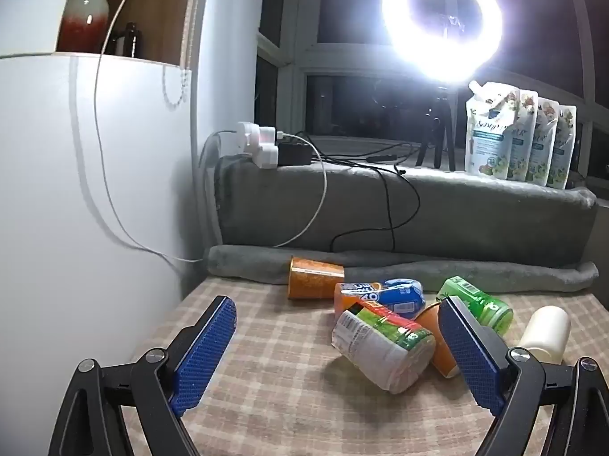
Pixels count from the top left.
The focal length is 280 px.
If the green bottle at (x=492, y=313) were turned to face toward the orange patterned cup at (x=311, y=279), which way would it face in the image, left or right?

left

Suppose someone exchanges the positions of the orange patterned cup and the green bottle at (x=492, y=313); where would the orange patterned cup sit relative to the green bottle at (x=492, y=313) in the photo, right or left?

right

